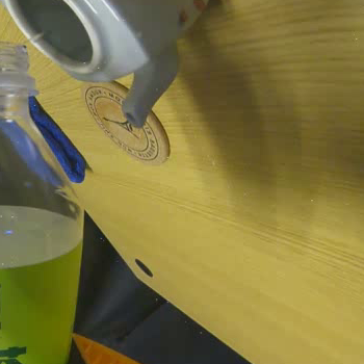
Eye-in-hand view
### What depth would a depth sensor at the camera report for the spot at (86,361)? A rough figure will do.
102 mm

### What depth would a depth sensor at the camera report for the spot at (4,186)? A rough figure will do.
78 mm

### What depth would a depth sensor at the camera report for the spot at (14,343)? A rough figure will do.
77 mm

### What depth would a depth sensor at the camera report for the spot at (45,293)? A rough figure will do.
82 mm

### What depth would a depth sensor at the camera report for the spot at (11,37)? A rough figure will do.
302 mm

